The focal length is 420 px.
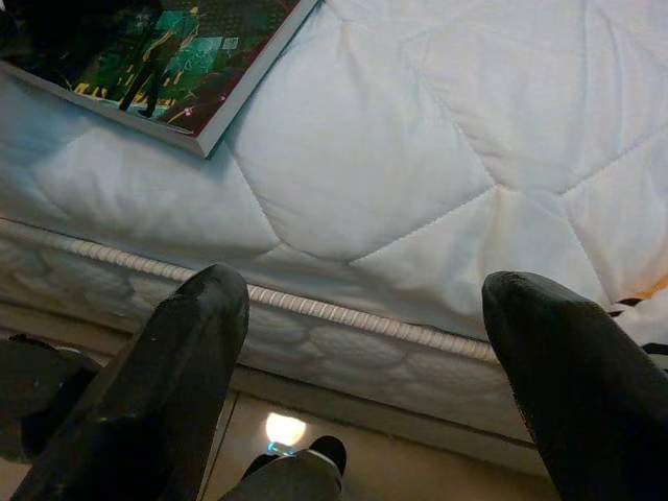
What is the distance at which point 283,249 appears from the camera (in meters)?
0.226

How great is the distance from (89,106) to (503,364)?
23.2 centimetres

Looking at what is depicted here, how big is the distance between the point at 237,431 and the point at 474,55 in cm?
64.7

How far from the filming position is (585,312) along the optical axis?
2.78 inches

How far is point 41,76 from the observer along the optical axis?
22.6cm

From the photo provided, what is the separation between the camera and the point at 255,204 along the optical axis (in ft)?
0.723

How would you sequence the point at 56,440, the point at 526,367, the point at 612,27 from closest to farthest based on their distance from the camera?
1. the point at 56,440
2. the point at 526,367
3. the point at 612,27

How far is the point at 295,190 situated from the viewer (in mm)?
216

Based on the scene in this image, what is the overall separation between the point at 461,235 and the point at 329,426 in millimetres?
565

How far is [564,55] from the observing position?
0.222 meters

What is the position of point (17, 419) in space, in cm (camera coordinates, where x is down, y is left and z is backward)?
(12.7, 23.4, -31.4)

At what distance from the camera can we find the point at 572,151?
20.5cm

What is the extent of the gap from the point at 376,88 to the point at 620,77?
0.406ft

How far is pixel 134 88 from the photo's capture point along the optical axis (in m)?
0.213

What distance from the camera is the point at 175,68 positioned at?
0.704ft

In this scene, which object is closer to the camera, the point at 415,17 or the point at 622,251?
the point at 622,251

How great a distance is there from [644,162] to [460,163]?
0.280ft

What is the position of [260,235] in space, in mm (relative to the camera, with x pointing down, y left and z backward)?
(-6, 39, -225)

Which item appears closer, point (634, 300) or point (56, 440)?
point (56, 440)

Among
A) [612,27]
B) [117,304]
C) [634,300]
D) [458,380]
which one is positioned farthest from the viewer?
[117,304]

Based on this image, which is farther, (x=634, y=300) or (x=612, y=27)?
(x=612, y=27)

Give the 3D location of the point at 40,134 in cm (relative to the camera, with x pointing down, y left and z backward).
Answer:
(-6.4, 16.6, -23.9)

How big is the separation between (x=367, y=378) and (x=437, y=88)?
0.226 metres
